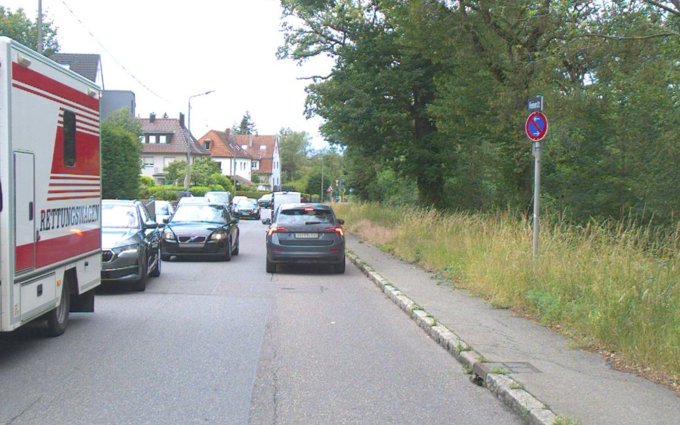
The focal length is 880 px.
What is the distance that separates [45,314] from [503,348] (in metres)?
4.51

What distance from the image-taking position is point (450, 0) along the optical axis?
24732mm

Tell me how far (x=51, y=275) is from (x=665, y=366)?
5823 mm

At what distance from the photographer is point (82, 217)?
10.1 m

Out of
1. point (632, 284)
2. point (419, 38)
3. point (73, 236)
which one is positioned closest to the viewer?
point (632, 284)

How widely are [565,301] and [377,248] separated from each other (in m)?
17.0

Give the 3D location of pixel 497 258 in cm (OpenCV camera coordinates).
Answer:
(261, 73, 1486)

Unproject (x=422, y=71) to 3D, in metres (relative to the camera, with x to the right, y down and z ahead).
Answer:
(3.23, -5.30, 34.91)

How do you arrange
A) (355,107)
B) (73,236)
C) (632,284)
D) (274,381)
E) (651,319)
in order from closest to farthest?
1. (274,381)
2. (651,319)
3. (632,284)
4. (73,236)
5. (355,107)

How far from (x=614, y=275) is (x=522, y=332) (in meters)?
1.37

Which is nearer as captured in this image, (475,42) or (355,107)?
(475,42)

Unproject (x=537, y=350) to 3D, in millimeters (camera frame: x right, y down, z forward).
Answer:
(1961, 1310, 8879)

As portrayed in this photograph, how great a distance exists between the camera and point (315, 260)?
714 inches

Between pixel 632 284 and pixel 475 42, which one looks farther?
pixel 475 42

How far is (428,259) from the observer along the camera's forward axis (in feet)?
66.5

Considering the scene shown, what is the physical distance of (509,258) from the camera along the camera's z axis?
1454 centimetres

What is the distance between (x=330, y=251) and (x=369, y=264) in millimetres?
2733

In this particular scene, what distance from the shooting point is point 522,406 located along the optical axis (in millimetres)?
6797

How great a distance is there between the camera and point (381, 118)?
1329 inches

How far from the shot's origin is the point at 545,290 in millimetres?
11493

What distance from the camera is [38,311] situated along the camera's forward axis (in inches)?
327

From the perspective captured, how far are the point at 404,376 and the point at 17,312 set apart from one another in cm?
346
